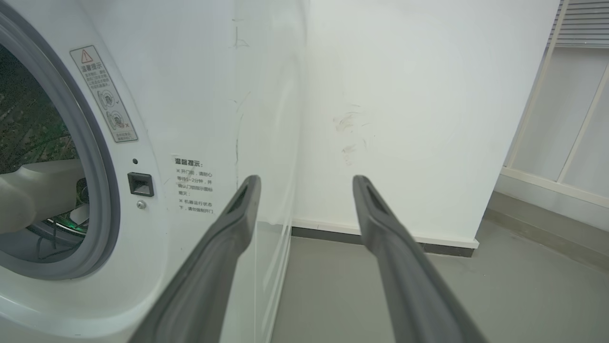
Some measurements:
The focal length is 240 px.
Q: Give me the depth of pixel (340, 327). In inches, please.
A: ~23.8 in.
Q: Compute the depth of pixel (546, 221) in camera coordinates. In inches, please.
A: ~43.0 in.
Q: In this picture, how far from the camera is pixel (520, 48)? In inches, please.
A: ~25.6 in.
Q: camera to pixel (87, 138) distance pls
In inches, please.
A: ~8.3 in.
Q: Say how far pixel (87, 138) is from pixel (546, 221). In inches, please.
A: ~66.0 in.
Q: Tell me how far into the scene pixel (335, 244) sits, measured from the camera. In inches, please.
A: ~36.3 in.
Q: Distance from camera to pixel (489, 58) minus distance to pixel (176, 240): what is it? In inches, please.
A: ~17.9 in.
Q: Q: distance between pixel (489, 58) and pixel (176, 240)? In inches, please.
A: ~35.6 in.
